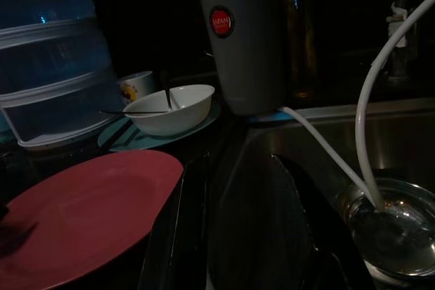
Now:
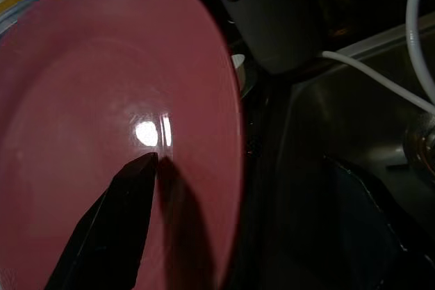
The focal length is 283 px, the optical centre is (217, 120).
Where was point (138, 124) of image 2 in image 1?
moved
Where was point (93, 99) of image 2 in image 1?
moved
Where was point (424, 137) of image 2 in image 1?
[349, 204]
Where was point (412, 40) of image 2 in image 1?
[359, 121]
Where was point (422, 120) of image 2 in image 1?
[351, 190]
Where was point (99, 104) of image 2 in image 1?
moved
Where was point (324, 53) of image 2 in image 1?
[284, 109]
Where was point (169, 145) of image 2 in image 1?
moved
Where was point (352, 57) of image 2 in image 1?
[307, 119]
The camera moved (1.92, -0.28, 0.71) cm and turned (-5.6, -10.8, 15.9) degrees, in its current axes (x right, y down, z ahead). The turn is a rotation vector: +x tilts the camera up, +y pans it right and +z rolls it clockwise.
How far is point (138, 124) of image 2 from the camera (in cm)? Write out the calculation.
Match in image 1: it moved, so can't triangulate
Depth ≈ 12.2 cm
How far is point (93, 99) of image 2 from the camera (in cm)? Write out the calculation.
Match in image 1: it moved, so can't triangulate
Depth ≈ 14.0 cm
